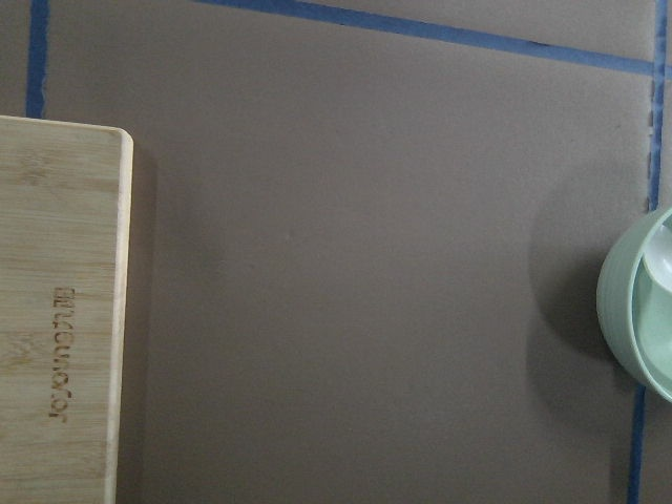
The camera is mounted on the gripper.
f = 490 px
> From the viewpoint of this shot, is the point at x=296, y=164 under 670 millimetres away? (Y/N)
Y.
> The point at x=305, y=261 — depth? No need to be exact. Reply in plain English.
The camera is separated from the point at x=305, y=261 by 296 millimetres.
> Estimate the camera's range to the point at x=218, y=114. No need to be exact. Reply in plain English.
The z-distance from the camera to the point at x=218, y=114 is 284 millimetres.
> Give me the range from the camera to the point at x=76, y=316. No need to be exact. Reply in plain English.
As far as I can tell, the point at x=76, y=316 is 255 millimetres from the camera.
